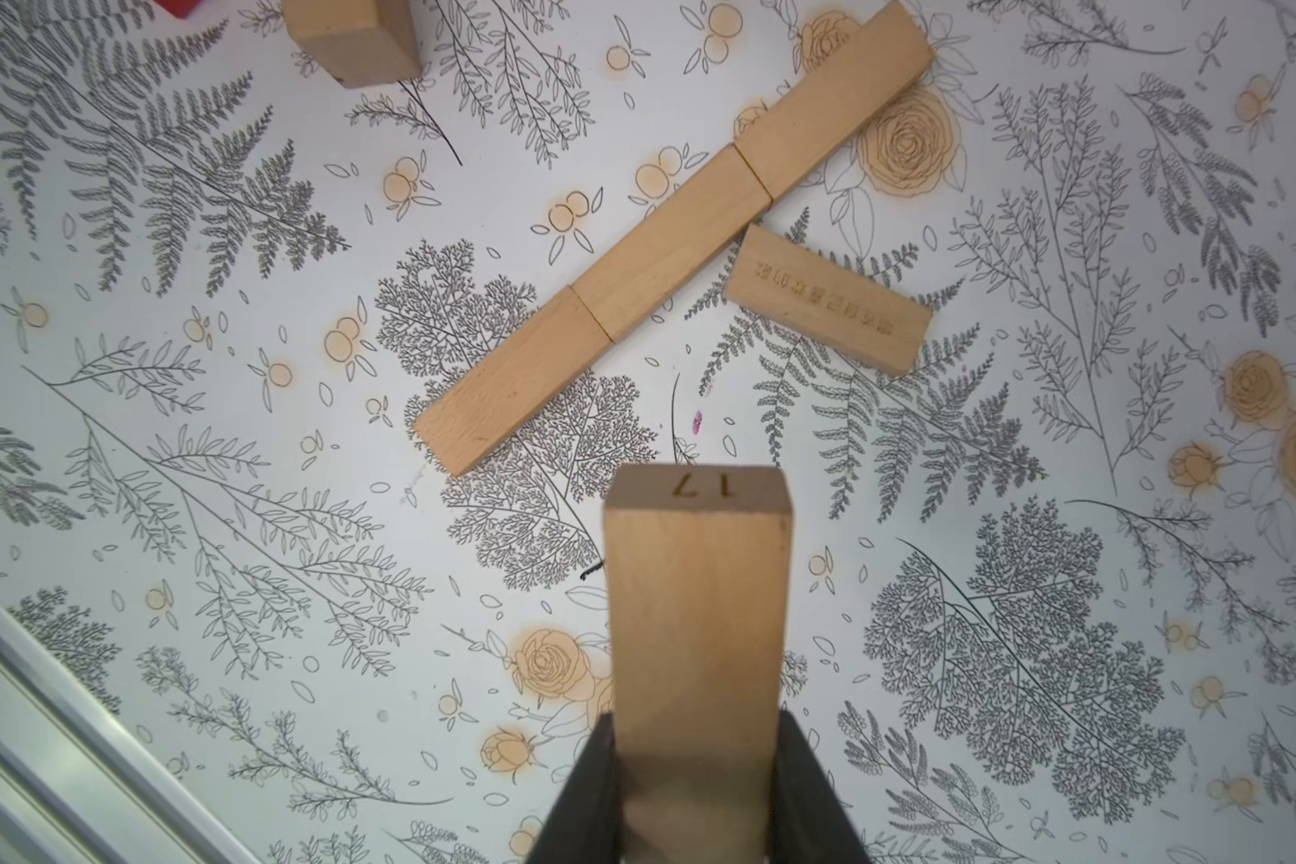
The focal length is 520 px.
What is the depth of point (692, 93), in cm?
19.9
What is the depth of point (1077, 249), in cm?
21.2
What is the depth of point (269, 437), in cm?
20.1
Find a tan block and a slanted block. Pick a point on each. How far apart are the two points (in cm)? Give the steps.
Tan block: at (833, 306), depth ≈ 19.4 cm
Slanted block: at (349, 23), depth ≈ 16.6 cm
Offset across the image ≈ 17.9 cm
Depth offset = 19.4 - 16.6 = 2.8 cm
Straight-line distance = sqrt(offset across the image^2 + depth offset^2) = sqrt(17.9^2 + 2.8^2) = 18.1 cm
